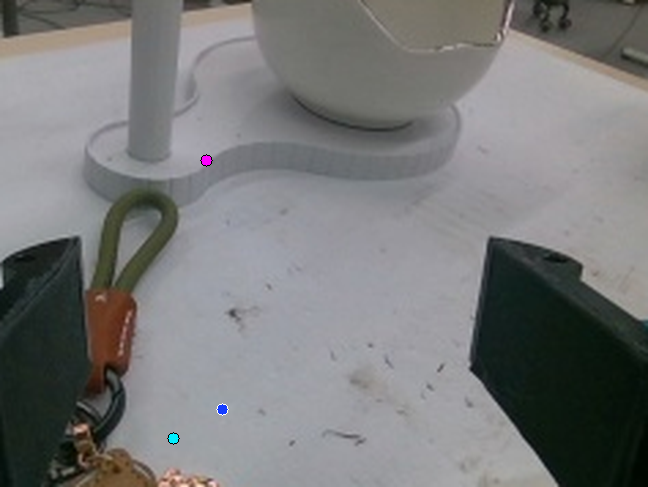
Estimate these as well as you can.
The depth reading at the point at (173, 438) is 17.2 centimetres.
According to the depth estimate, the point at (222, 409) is 18.5 centimetres from the camera.
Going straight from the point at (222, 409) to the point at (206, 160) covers 13.5 centimetres.
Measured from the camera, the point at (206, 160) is 28.0 centimetres away.
